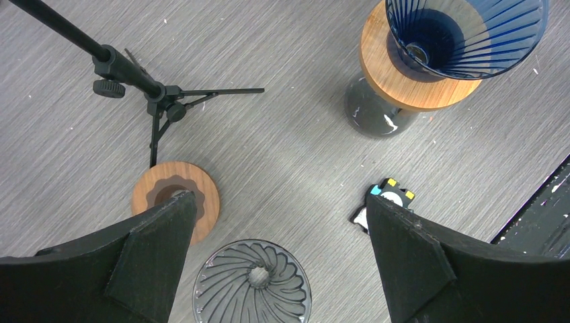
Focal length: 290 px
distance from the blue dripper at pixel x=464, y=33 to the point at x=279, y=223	26 centimeters
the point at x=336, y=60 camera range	37 centimeters
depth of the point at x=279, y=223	35 centimeters
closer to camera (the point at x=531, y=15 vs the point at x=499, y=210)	the point at x=531, y=15
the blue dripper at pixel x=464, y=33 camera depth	22 centimeters
